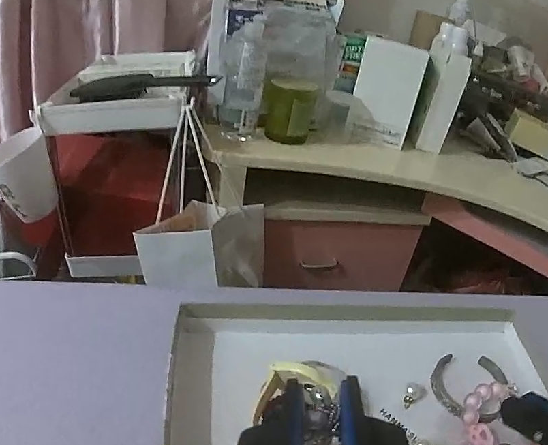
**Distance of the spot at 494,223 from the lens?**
66.7 cm

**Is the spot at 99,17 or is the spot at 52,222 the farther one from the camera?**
the spot at 99,17

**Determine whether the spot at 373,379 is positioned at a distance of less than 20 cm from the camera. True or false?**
false

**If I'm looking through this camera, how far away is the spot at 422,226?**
75.1 cm

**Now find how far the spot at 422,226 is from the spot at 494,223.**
13.9 cm

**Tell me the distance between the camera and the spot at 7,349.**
27.2 cm

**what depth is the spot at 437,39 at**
85.4 cm

